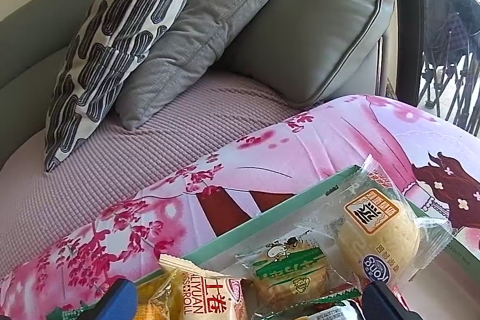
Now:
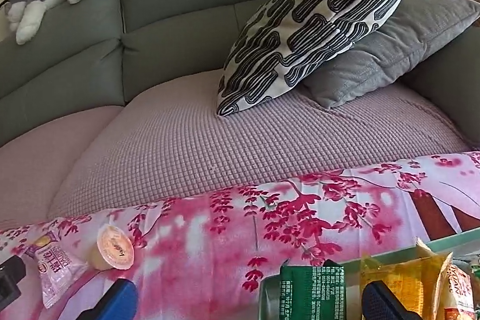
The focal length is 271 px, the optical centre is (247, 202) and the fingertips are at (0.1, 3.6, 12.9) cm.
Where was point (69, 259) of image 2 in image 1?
out of view
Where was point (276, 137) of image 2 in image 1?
[86, 178]
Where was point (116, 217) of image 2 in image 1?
out of view
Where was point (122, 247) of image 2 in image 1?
out of view
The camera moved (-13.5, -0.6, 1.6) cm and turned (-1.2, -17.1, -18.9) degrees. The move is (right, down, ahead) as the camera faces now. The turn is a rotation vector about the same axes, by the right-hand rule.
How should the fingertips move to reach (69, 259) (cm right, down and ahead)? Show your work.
Same point in image 1: out of view, so can't triangulate
Depth ≈ 22.6 cm
Right of the camera ≈ -17.9 cm
Down from the camera ≈ 5.8 cm
From the fingertips = (right, down, depth) - fingertips = (-17.9, 5.8, 22.6) - (0.1, 3.6, 12.9) = (-18.0, 2.2, 9.7) cm
Is that point where the fingertips would close? no
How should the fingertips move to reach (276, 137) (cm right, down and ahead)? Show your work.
Same point in image 1: (86, 178)
Lens distortion: too large to triangulate
Depth ≈ 35.9 cm
Right of the camera ≈ 4.0 cm
Down from the camera ≈ -8.8 cm
From the fingertips = (right, down, depth) - fingertips = (4.0, -8.8, 35.9) - (0.1, 3.6, 12.9) = (3.9, -12.4, 23.0) cm
Is that point where the fingertips would close? no
